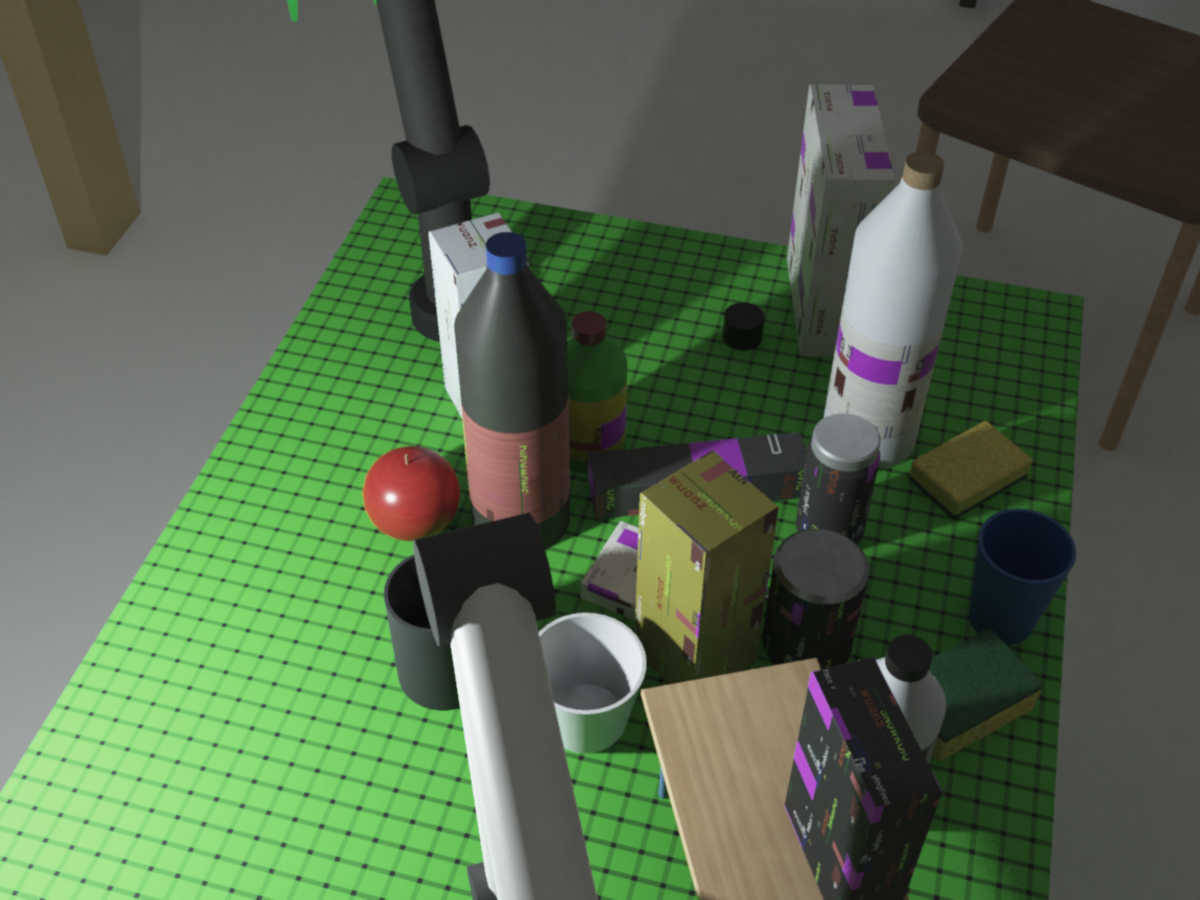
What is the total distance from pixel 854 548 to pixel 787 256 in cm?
49.5

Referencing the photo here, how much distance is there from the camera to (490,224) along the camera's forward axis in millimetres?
1252

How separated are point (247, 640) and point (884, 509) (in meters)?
0.57

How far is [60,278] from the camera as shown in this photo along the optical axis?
243.1 centimetres

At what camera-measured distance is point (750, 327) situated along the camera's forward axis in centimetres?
140.5

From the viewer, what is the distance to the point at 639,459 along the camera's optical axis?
4.165ft

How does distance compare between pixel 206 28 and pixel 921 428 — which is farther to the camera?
pixel 206 28

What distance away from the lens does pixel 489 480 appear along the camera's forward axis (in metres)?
1.18

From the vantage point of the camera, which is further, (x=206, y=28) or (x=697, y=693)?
(x=206, y=28)

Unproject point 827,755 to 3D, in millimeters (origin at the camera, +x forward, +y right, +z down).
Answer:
(849, 136, 182)

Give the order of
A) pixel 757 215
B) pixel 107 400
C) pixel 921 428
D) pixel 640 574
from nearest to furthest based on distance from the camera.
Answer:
pixel 640 574 < pixel 921 428 < pixel 107 400 < pixel 757 215

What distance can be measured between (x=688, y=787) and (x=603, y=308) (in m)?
0.62

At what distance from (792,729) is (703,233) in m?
0.70

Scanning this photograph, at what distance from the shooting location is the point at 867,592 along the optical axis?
122.0 centimetres

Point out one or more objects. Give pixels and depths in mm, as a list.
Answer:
- jar (839,476): 1172 mm

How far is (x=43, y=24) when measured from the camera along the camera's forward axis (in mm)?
2165

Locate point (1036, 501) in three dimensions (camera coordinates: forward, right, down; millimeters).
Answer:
(1291, 396, 47)

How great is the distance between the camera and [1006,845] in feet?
3.48
